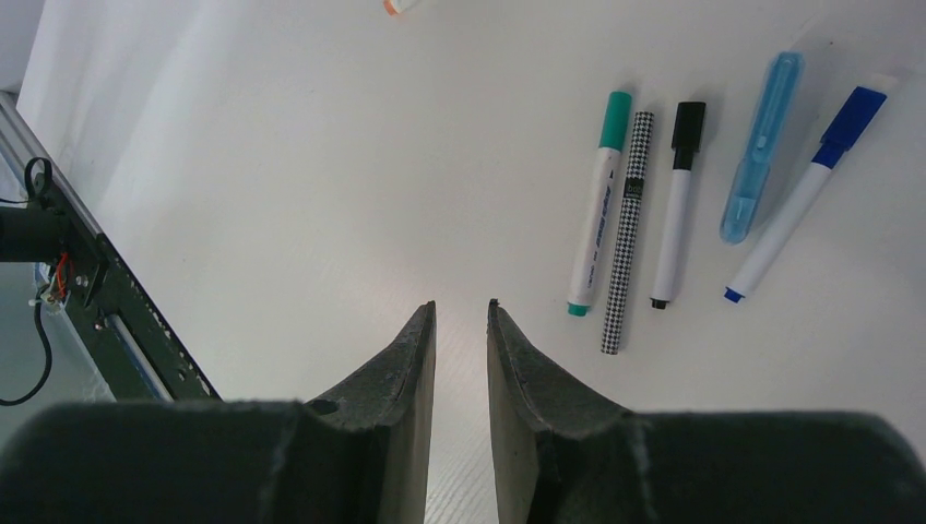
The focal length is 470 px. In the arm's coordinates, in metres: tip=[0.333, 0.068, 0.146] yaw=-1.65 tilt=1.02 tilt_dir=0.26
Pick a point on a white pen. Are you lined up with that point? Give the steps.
White pen: at (689, 117)
Where the gripper would land if lowered straight down: (572, 300)
Offset right in the picture ≈ 0.061 m
Offset up in the picture ≈ 0.092 m
Picture right, in the arm's axes = (cos(yaw), sin(yaw)) = (cos(-1.65), sin(-1.65)) = (-0.079, -0.997)
Picture up, in the arm's axes = (-sin(yaw), cos(yaw)) = (0.997, -0.079)
Move = offset right × picture right + offset up × picture up = 0.061 × (-0.079, -0.997) + 0.092 × (0.997, -0.079) = (0.087, -0.068) m
New position = tip + move = (0.333, 0.068) + (0.087, -0.068) = (0.420, 0.000) m
Distance to move = √(0.087² + (-0.068)²) = 0.110 m
Lined up (within 0.02 m)? 0.110 ≥ 0.02, so no
